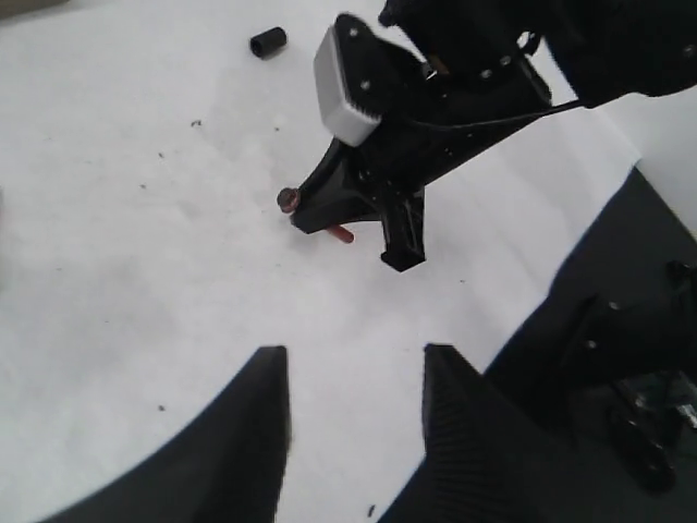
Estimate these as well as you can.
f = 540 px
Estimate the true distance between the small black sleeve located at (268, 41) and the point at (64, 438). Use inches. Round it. 14 in or so.
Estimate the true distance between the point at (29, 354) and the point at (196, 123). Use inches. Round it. 8 in or so.
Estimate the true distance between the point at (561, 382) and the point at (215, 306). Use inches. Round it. 13 in or so.
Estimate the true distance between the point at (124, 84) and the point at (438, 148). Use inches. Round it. 10 in or so.
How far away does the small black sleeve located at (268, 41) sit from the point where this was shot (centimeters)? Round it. The camera is 48 cm from the small black sleeve located at (268, 41).
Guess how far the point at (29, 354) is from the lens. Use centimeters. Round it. Approximately 31 cm.
